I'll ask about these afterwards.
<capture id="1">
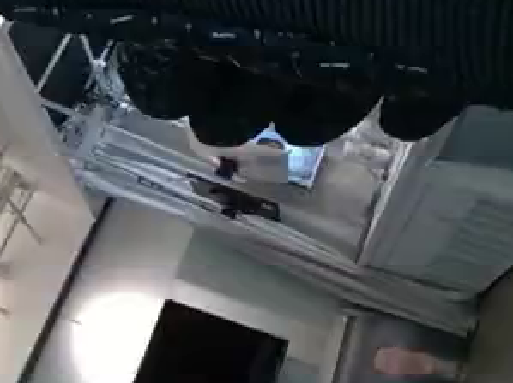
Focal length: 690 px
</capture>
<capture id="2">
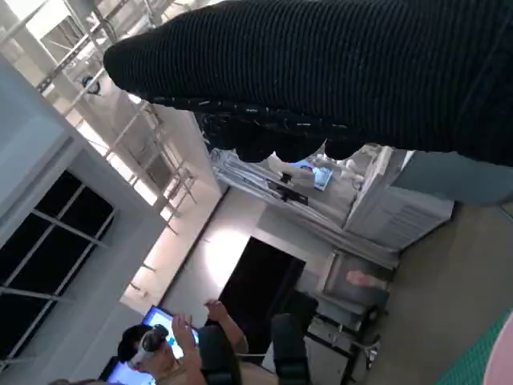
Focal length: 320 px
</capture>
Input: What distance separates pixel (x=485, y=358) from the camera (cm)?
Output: 41.3 cm.
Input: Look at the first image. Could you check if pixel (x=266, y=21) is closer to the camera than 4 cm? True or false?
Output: False.
